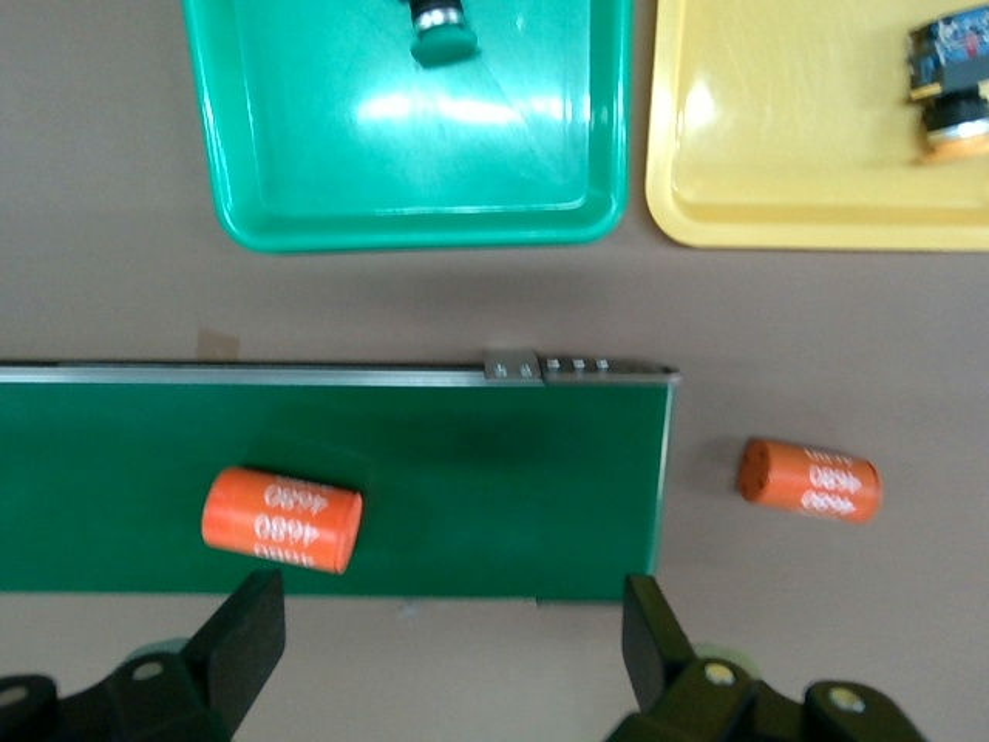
(1) How far does the orange cylinder at (280,518) extend at its longest?
Solution: 91 mm
(2) What would you say the width of the orange cylinder at (280,518) is?
Solution: 51 mm
(3) Please compute the straight-line distance between the orange cylinder at (280,518) and the yellow tray at (784,127).
Solution: 388 mm
(4) Range to the yellow tray?
Solution: 367 mm
